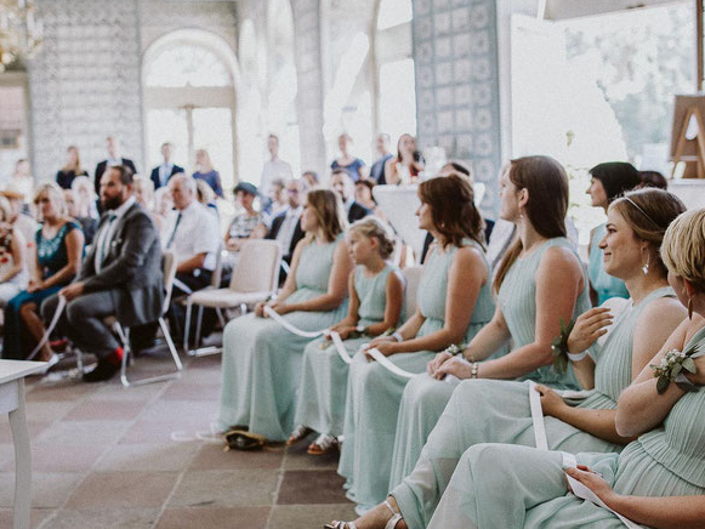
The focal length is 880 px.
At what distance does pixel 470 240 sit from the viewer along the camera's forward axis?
11.9 ft

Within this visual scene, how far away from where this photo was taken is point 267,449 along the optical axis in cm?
443

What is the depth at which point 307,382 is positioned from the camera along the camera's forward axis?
436 centimetres

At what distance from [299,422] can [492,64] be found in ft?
14.8

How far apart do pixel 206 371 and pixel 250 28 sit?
924cm

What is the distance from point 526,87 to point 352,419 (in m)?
5.19

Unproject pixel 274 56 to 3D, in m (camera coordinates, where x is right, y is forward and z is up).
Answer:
(-1.14, 12.73, 3.03)

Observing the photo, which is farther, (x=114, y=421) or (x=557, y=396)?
(x=114, y=421)

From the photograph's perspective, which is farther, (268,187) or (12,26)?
(12,26)

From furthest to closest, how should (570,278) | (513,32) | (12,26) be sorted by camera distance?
(12,26) > (513,32) > (570,278)

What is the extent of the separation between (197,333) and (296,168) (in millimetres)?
5536

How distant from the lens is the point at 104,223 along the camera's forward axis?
6.31 meters

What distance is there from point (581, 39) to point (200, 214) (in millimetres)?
3987

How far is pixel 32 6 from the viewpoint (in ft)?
35.8

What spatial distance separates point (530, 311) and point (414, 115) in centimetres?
628

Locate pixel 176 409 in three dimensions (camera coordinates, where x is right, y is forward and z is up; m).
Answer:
(-1.06, 5.28, -0.87)

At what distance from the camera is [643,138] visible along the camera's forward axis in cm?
823

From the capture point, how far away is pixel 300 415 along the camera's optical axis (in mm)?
4393

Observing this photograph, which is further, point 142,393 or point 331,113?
point 331,113

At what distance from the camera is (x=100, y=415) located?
5.16m

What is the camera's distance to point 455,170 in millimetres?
4257

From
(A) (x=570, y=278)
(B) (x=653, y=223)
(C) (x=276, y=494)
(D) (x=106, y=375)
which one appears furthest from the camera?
(D) (x=106, y=375)

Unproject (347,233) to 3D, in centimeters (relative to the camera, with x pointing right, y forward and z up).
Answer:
(-3, 446, 16)
